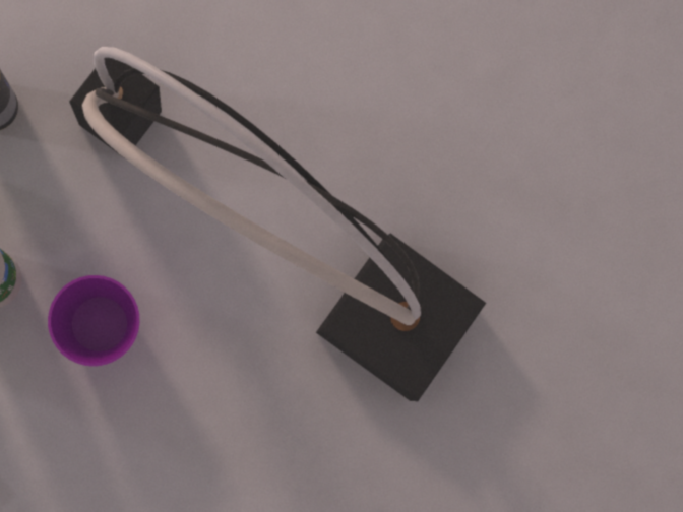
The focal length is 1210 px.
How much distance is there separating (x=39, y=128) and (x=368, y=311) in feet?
1.278

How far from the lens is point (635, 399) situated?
1290mm

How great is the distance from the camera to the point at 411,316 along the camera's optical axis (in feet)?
3.678

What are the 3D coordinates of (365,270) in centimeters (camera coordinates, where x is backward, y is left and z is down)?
(-121.7, -2.4, 1.5)

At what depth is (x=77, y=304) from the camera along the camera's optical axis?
121.4 cm

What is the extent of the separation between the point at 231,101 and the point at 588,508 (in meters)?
0.570

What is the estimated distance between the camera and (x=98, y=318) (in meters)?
1.224

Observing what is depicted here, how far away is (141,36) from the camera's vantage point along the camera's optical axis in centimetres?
126.4

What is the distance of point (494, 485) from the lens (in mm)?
1262

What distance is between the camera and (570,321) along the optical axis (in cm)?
129.0

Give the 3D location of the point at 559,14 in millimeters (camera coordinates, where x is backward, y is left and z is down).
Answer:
(-1325, -238, -264)

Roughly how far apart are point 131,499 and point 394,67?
0.529 metres

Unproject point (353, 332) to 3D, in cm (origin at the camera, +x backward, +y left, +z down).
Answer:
(-120.8, -1.2, 7.7)

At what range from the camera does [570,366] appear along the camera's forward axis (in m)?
1.285

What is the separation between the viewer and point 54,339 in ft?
3.754

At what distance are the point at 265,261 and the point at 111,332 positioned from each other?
6.88 inches
